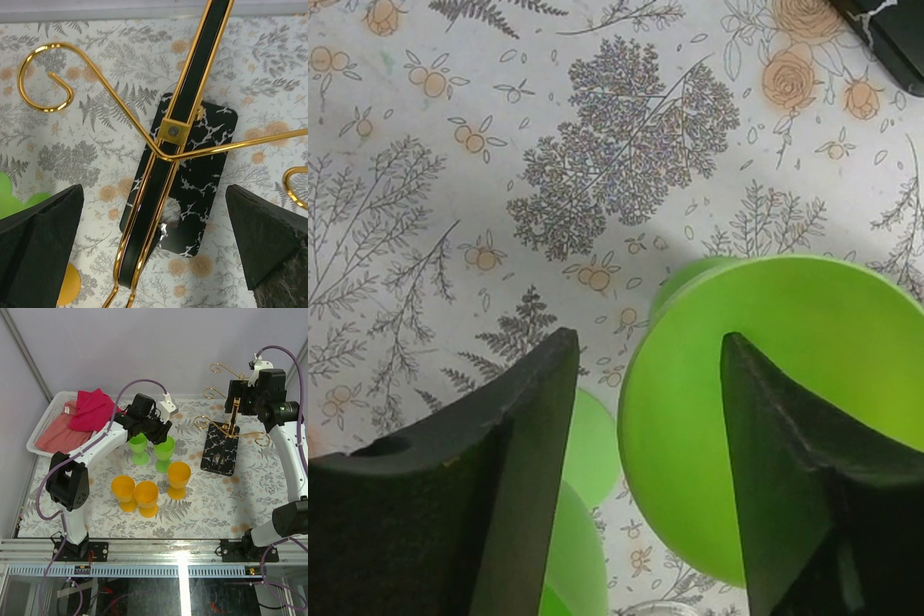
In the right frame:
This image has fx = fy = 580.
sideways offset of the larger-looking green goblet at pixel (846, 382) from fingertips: Right by 5 centimeters
